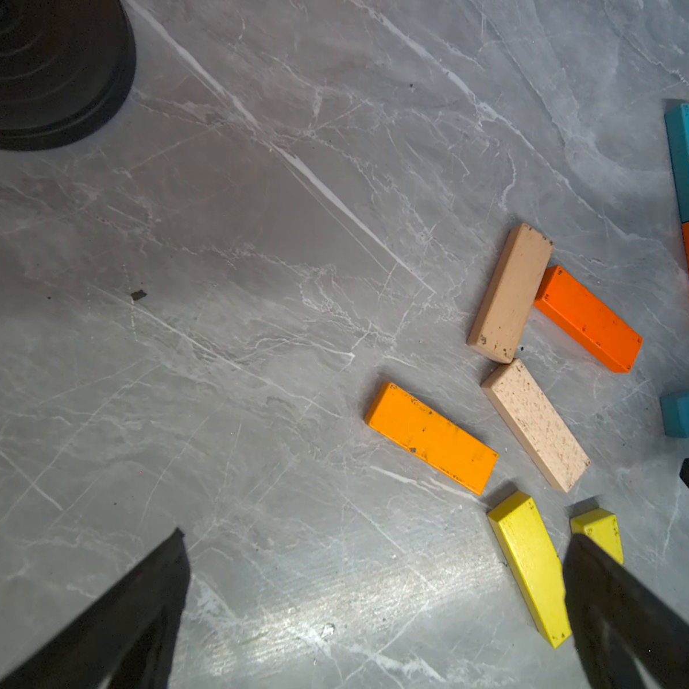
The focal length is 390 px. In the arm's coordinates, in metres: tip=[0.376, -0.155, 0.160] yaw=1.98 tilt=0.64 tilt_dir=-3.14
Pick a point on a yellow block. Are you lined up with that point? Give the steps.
Yellow block: at (515, 518)
Going straight down, the gripper lands at: (313, 456)
Gap right in the image ≈ 0.128 m
Gap up in the image ≈ -0.040 m
Image right, in the arm's axes = (cos(yaw), sin(yaw)) = (cos(1.98), sin(1.98)) = (-0.398, 0.917)
Image up, in the arm's axes = (-sin(yaw), cos(yaw)) = (-0.917, -0.398)
Move = gap right · image right + gap up · image up = 0.128 · (-0.398, 0.917) + (-0.040) · (-0.917, -0.398) = (-0.014, 0.133) m
Target = tip + move = (0.376, -0.155) + (-0.014, 0.133) = (0.362, -0.022) m
Distance to move = √((-0.014)² + 0.133²) = 0.134 m
Lined up (within 0.02 m)? 0.134 ≥ 0.02, so no
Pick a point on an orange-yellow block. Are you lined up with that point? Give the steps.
Orange-yellow block: at (397, 417)
Going straight down, the gripper lands at: (313, 456)
Gap right in the image ≈ 0.048 m
Gap up in the image ≈ 0.022 m
Image right, in the arm's axes = (cos(yaw), sin(yaw)) = (cos(1.98), sin(1.98)) = (-0.398, 0.917)
Image up, in the arm's axes = (-sin(yaw), cos(yaw)) = (-0.917, -0.398)
Move = gap right · image right + gap up · image up = 0.048 · (-0.398, 0.917) + 0.022 · (-0.917, -0.398) = (-0.039, 0.035) m
Target = tip + move = (0.376, -0.155) + (-0.039, 0.035) = (0.337, -0.120) m
Distance to move = √((-0.039)² + 0.035²) = 0.052 m
Lined up (within 0.02 m)? 0.052 ≥ 0.02, so no
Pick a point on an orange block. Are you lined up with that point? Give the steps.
Orange block: at (565, 302)
Going straight down, the gripper lands at: (313, 456)
Gap right in the image ≈ 0.171 m
Gap up in the image ≈ 0.094 m
Image right, in the arm's axes = (cos(yaw), sin(yaw)) = (cos(1.98), sin(1.98)) = (-0.398, 0.917)
Image up, in the arm's axes = (-sin(yaw), cos(yaw)) = (-0.917, -0.398)
Move = gap right · image right + gap up · image up = 0.171 · (-0.398, 0.917) + 0.094 · (-0.917, -0.398) = (-0.154, 0.119) m
Target = tip + move = (0.376, -0.155) + (-0.154, 0.119) = (0.222, -0.036) m
Distance to move = √((-0.154)² + 0.119²) = 0.195 m
Lined up (within 0.02 m)? 0.195 ≥ 0.02, so no
